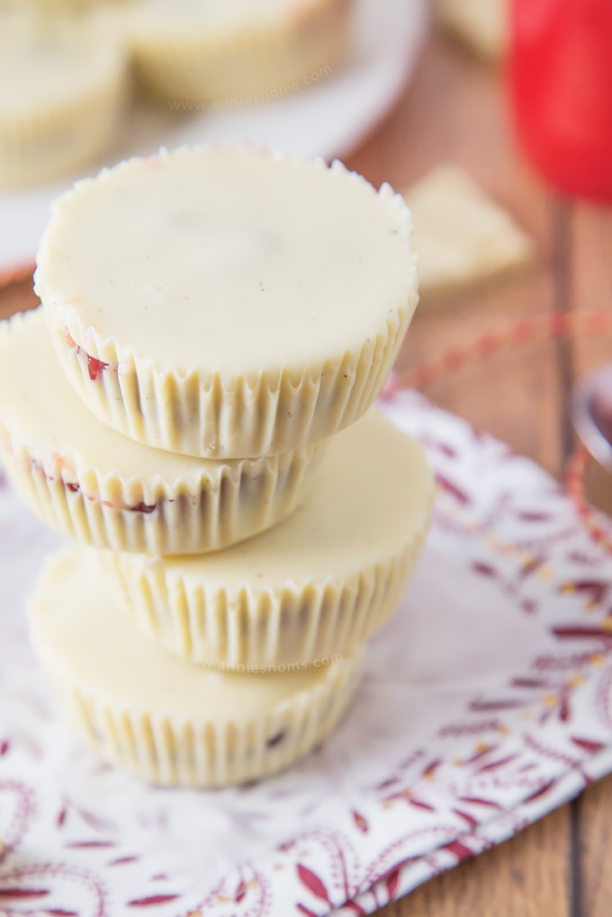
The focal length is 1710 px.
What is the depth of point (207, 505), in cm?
29.2
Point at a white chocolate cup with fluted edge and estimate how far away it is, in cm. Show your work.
Pixel: (229, 296)
Edge pixels: (39, 293), (416, 299)
Span in the image = √((416 − 39)² + (299 − 293)²) = 377 px
True span ≈ 6.2 cm
Depth = focal length × true span ÷ span in the image = 1710 × 6.2 ÷ 377 = 28.1 cm
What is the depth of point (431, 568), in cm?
38.2
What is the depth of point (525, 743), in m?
0.34
